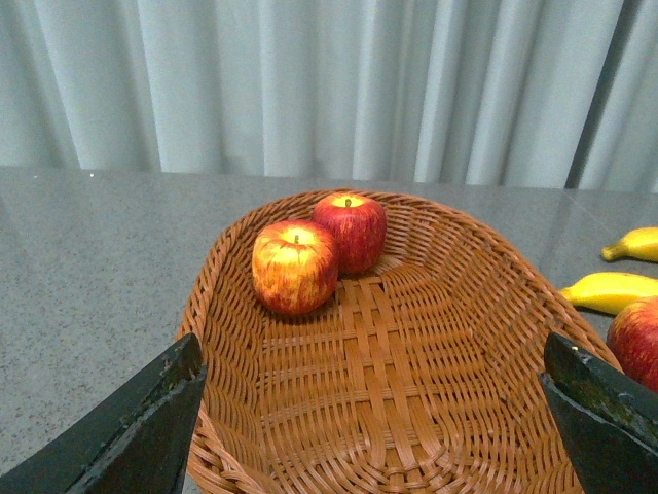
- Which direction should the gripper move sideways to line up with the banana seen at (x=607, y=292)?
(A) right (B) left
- A
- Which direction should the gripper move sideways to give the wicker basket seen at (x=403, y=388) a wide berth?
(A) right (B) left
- B
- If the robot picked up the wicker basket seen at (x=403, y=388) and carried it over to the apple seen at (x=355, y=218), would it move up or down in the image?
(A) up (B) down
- A
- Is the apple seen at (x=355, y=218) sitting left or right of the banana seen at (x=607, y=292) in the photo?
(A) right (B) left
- B
